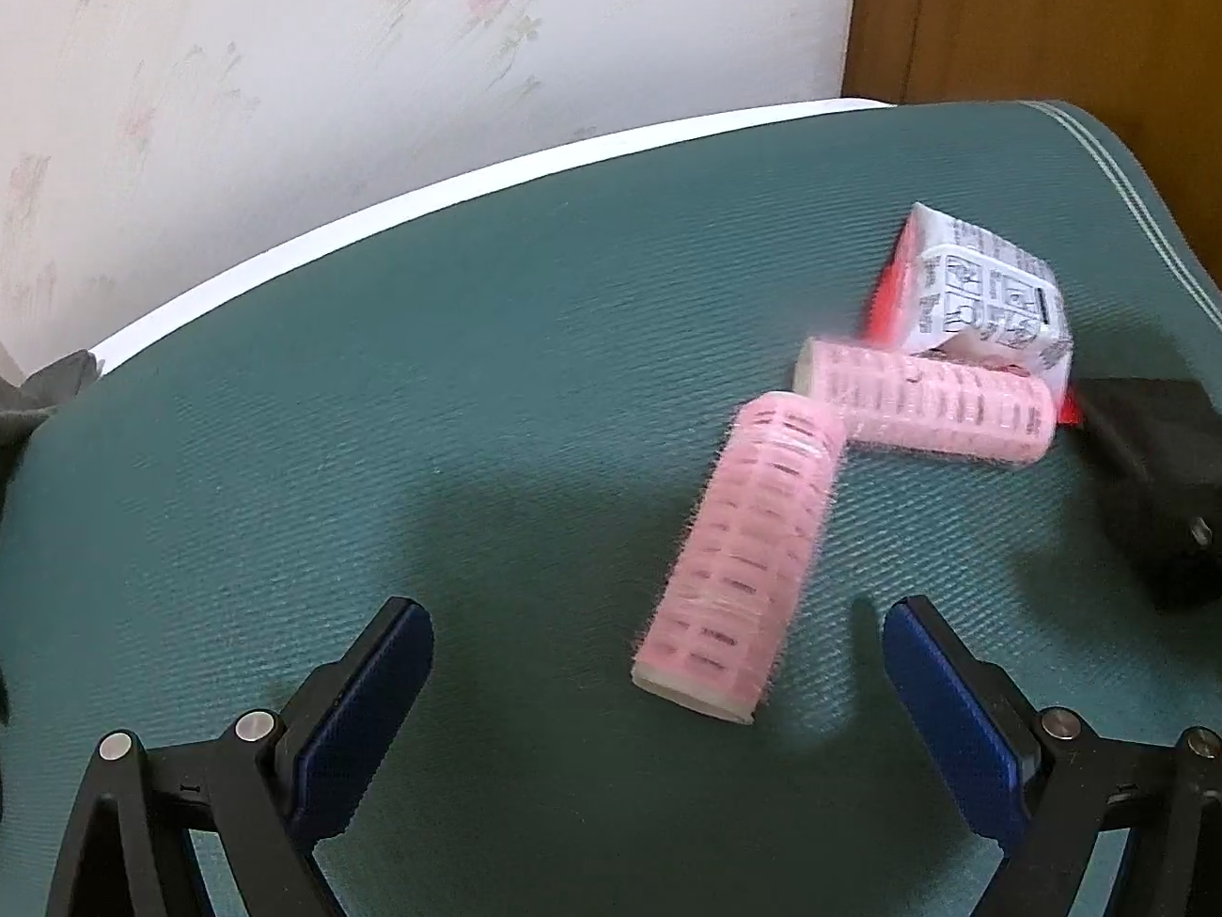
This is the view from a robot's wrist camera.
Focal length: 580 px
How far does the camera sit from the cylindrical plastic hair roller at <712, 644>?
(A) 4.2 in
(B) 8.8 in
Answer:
A
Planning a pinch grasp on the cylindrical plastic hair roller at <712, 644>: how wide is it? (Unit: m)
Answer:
0.026 m.
